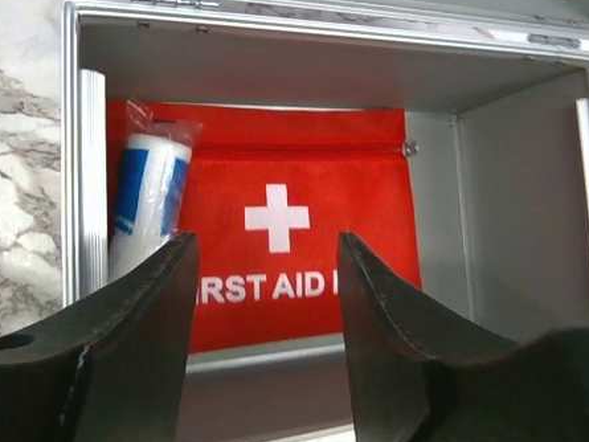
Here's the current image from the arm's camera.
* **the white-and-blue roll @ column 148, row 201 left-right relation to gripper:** left
